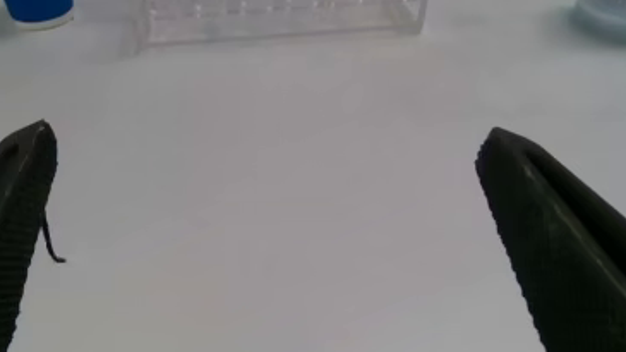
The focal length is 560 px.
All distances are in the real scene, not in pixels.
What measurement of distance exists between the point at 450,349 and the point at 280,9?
0.979 ft

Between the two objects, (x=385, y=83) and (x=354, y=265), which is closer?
(x=354, y=265)

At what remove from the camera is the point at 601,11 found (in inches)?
18.28

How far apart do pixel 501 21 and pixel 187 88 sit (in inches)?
10.66

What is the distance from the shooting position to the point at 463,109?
39.5 centimetres

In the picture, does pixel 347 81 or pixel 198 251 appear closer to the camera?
pixel 198 251

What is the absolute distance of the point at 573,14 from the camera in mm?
504

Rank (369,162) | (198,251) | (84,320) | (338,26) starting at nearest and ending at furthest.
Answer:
(84,320)
(198,251)
(369,162)
(338,26)

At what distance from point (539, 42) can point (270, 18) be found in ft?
0.695

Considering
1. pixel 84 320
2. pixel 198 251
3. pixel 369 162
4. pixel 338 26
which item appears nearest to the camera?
pixel 84 320

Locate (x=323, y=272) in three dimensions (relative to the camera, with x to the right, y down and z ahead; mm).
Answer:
(4, 48, 285)

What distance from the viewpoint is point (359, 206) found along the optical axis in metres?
0.321

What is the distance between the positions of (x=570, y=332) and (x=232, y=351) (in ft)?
0.598

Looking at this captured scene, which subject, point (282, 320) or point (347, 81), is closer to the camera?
point (282, 320)

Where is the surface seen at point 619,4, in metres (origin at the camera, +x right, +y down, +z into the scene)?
(0.224, -0.128, 0.452)

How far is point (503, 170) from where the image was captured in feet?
0.372

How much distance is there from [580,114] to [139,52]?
1.059 ft

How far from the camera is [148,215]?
30.6cm

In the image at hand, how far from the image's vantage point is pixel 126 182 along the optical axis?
324 millimetres

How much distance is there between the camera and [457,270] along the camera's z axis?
0.293 m

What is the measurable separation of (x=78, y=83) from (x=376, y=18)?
0.250m

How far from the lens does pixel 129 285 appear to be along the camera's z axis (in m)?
0.270

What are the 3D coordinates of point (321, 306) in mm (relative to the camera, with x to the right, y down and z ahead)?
(3, 62, 270)
